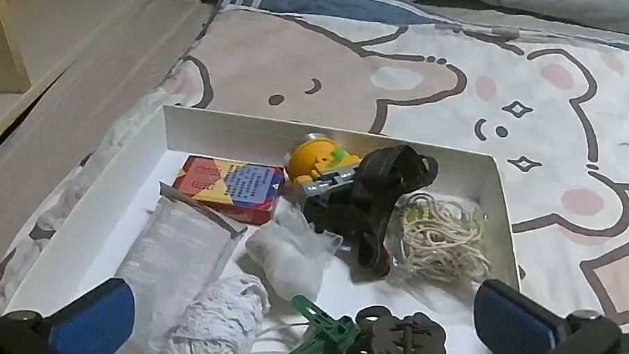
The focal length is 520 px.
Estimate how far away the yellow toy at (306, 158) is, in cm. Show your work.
True size ~ 5.0 cm
Opposite edges: (286, 166), (340, 146)
Apparent size = sqrt((340 - 286)**2 + (166 - 146)**2) = 58 px
Depth = focal length * true size / apparent size = 520 * 5.0 / 58 = 44.8 cm
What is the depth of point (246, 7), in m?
0.747
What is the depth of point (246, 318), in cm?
30.9
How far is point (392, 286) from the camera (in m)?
0.379
